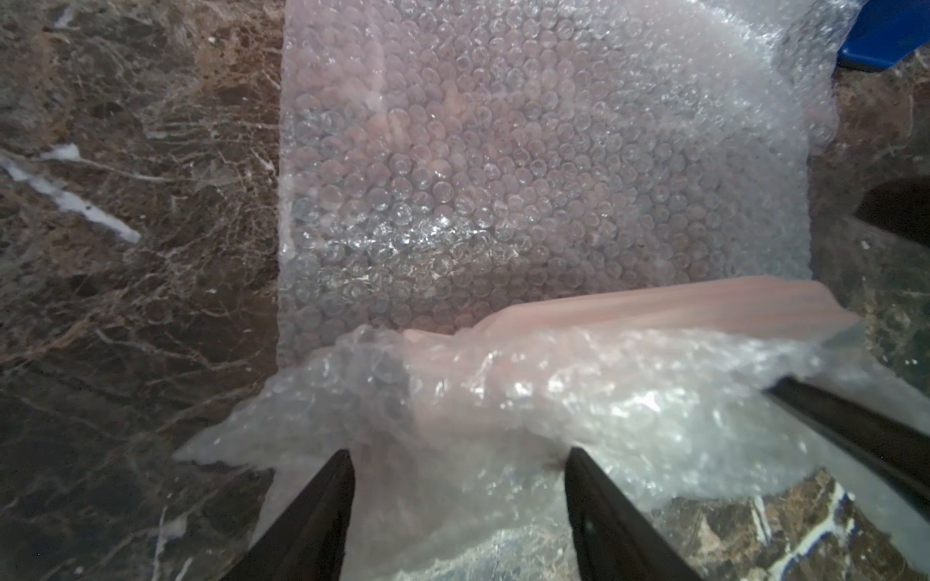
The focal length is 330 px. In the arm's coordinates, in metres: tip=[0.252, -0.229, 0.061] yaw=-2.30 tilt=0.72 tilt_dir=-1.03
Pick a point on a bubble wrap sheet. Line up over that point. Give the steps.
Bubble wrap sheet: pixel (524, 150)
Where the gripper would land: (429, 431)
Error right in the image ≈ 0.047 m
Error up in the image ≈ 0.128 m
Image right, in the arm's axes = (cos(yaw), sin(yaw)) = (cos(-2.30), sin(-2.30)) = (-0.666, -0.746)
Image up, in the arm's axes = (-sin(yaw), cos(yaw)) = (0.746, -0.666)
Move = error right × image right + error up × image up = 0.047 × (-0.666, -0.746) + 0.128 × (0.746, -0.666) = (0.064, -0.120) m
New position = tip + move = (0.252, -0.229) + (0.064, -0.120) = (0.316, -0.349) m
Distance to move = √(0.064² + (-0.120)²) = 0.136 m
Already lined up (within 0.02 m)? 0.136 ≥ 0.02, so no
